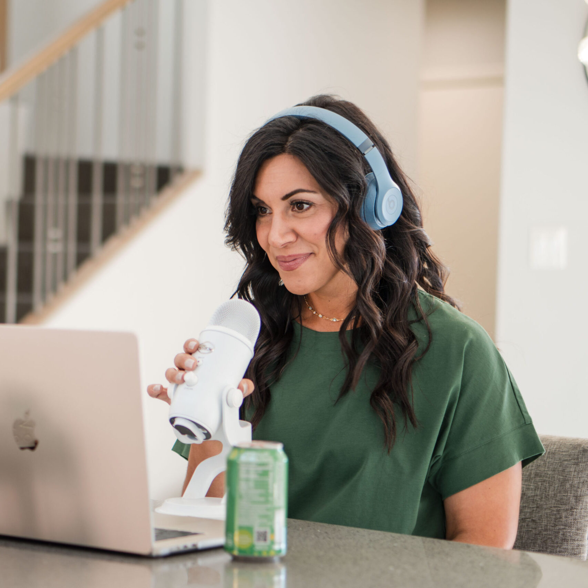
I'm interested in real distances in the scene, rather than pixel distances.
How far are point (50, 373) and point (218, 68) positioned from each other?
296 cm

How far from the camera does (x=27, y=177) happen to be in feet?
15.1

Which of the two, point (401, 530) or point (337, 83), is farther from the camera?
point (337, 83)

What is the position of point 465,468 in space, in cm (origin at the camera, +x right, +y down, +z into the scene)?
(29, 30, 126)

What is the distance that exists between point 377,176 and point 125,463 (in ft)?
2.55

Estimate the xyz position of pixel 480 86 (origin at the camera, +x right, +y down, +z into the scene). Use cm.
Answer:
(112, -125, 441)

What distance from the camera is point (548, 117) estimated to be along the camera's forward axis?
251 centimetres

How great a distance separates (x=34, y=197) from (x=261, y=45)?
1.65 m

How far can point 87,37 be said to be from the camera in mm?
5117

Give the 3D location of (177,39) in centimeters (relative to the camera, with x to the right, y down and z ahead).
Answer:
(-62, -136, 393)

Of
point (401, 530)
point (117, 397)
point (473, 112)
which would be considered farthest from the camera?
point (473, 112)

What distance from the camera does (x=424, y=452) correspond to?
1.28 m

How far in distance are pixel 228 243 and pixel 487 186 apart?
3.13 m

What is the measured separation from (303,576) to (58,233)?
339 cm

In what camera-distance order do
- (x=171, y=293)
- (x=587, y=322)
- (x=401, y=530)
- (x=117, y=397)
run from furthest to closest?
(x=171, y=293), (x=587, y=322), (x=401, y=530), (x=117, y=397)

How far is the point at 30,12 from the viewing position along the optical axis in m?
5.54

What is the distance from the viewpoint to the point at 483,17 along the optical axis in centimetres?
437

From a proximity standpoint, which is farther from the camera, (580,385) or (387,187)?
(580,385)

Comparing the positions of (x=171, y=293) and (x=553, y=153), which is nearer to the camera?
(x=553, y=153)

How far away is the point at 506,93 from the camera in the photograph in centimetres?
256

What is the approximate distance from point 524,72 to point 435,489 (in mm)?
1730

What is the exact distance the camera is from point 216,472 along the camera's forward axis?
3.33ft

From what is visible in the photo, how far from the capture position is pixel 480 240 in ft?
14.4
